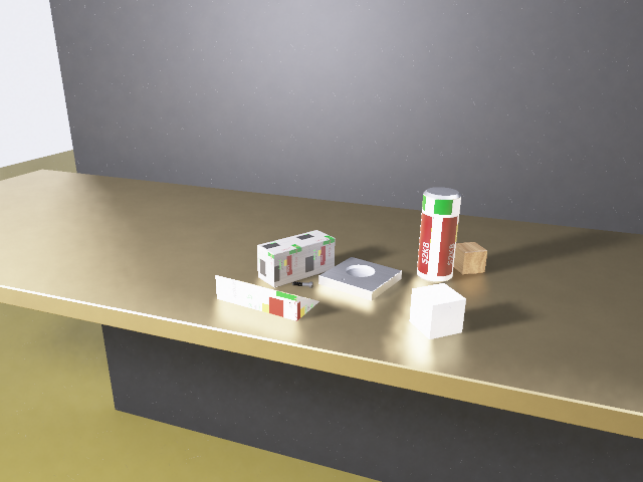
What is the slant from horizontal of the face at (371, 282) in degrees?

1°

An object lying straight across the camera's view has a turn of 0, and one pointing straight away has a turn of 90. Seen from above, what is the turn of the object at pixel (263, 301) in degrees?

28°

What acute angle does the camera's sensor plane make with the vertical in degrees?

21°

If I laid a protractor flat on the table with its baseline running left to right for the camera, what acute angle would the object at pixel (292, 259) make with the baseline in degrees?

38°

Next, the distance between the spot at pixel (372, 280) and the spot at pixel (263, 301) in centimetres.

16 centimeters

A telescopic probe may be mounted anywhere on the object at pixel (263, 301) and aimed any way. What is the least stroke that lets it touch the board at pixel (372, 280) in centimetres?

4 centimeters

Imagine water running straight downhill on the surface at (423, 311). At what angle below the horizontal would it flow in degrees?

90°

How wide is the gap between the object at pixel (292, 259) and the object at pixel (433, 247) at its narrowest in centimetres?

13 centimeters

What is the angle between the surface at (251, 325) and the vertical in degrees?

90°

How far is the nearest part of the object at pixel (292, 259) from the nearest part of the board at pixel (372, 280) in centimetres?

1 centimeter

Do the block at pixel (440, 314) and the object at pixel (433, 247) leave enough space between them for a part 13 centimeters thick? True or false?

false

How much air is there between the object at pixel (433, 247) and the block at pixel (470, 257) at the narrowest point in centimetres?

2 centimeters

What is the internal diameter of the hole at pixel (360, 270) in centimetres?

4 centimeters

